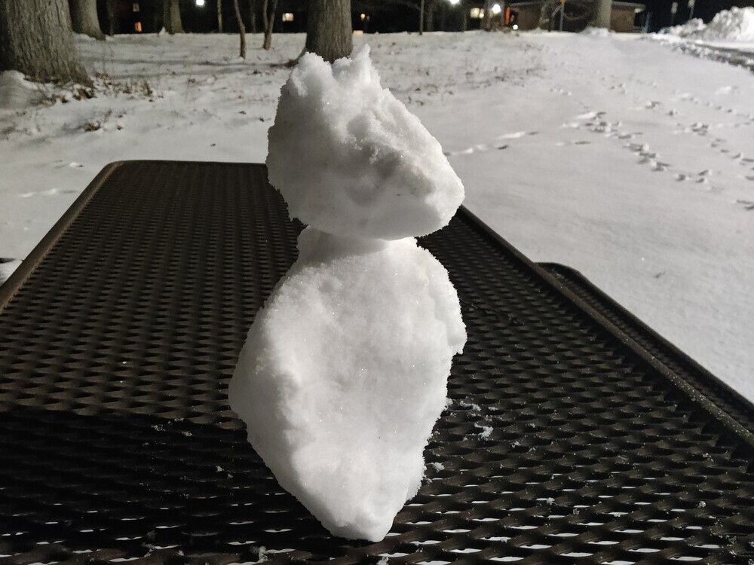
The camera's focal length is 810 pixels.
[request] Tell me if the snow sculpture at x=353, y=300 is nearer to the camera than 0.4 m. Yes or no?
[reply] No
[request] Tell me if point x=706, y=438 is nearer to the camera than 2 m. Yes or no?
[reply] Yes
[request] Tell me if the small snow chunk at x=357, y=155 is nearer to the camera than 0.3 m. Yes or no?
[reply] No
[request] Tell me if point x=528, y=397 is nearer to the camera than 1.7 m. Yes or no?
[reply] Yes
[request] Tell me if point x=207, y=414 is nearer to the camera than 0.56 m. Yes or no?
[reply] No
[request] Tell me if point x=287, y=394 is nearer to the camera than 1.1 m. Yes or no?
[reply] Yes
